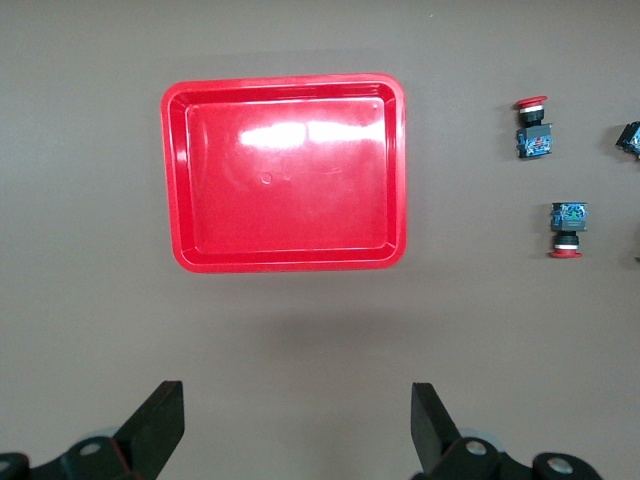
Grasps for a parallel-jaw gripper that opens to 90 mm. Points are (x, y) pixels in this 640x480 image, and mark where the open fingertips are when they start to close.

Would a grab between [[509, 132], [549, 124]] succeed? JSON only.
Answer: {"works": true}

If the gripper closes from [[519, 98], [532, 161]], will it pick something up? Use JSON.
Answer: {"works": true}

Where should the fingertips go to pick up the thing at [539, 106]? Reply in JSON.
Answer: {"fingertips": [[521, 97], [532, 160]]}

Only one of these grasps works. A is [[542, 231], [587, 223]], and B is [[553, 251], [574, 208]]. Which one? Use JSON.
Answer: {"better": "A", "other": "too_narrow"}

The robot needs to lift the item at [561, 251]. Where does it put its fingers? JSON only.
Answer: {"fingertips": [[550, 258], [577, 200]]}

